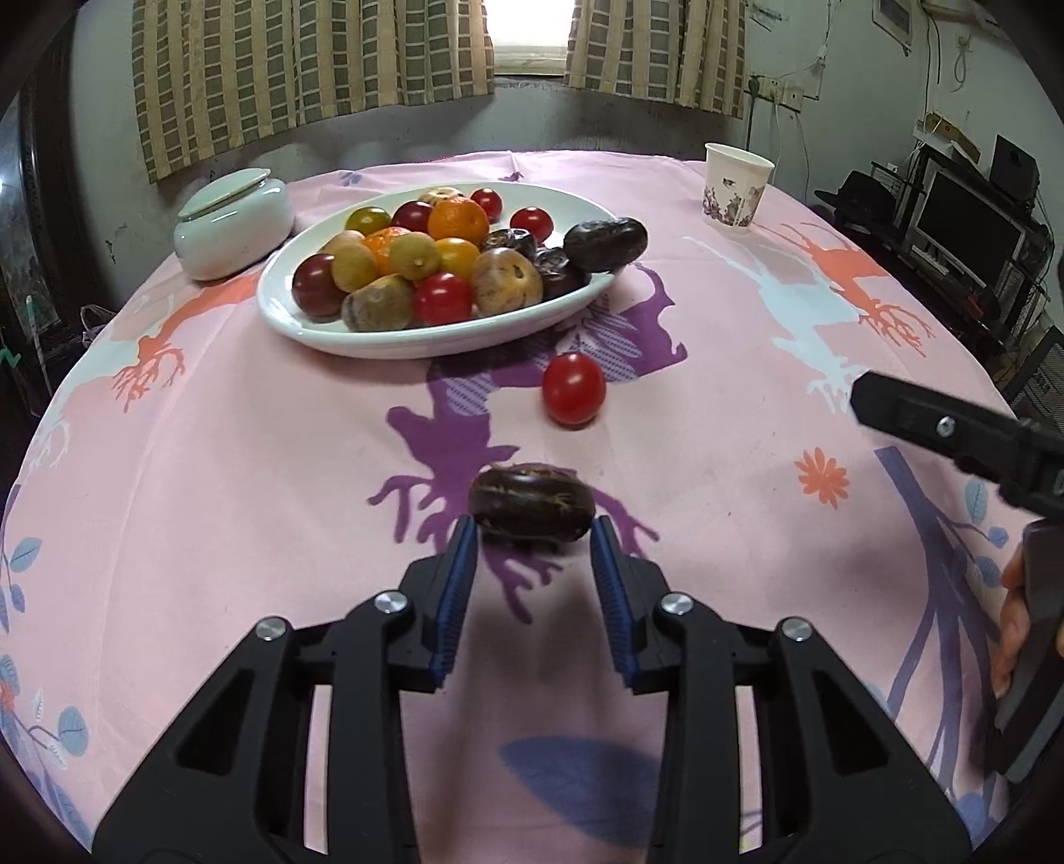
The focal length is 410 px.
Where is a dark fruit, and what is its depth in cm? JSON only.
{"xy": [519, 502], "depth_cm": 11.7}
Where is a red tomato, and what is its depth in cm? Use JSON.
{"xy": [574, 382], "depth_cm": 16.7}
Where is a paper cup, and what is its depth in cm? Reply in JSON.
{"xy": [737, 175], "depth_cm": 29.5}
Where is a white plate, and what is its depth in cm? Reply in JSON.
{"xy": [566, 208], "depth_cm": 30.3}
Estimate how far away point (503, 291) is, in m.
0.193
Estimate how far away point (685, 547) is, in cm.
14.2
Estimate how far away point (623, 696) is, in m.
0.107
